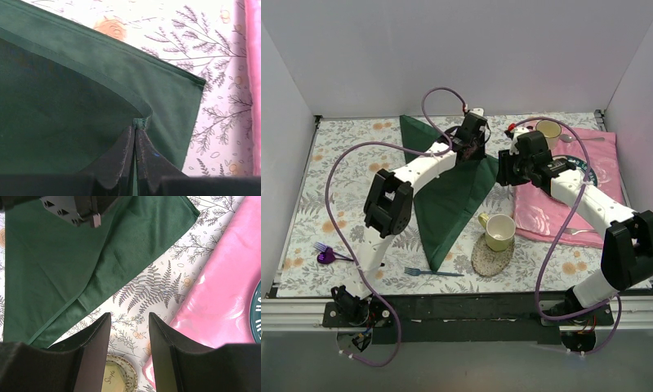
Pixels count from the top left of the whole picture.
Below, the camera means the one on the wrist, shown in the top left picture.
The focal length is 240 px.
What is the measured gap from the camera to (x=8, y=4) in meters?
0.20

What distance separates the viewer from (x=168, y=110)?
23.6cm

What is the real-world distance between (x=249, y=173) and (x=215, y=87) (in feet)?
0.34

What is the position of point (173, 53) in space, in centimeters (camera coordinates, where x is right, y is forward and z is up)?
(4.2, 23.5, 4.4)

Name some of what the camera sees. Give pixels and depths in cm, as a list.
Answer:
- napkin (38,90): 19.7 cm

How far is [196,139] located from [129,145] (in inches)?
5.89

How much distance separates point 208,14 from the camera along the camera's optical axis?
241mm

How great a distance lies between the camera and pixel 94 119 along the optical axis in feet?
0.65

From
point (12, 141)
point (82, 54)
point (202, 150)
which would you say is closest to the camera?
point (12, 141)

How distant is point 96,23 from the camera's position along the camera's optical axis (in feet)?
0.72

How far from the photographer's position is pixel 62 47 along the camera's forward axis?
0.21 meters

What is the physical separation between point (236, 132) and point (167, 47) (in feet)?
0.39

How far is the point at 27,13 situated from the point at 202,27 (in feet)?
0.54

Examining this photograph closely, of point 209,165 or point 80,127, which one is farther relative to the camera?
point 209,165

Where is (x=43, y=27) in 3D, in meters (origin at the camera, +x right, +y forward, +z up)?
(-0.075, 0.210, 0.060)

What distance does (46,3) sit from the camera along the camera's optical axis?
211mm

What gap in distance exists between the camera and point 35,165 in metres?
0.20

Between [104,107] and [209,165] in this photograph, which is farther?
[209,165]
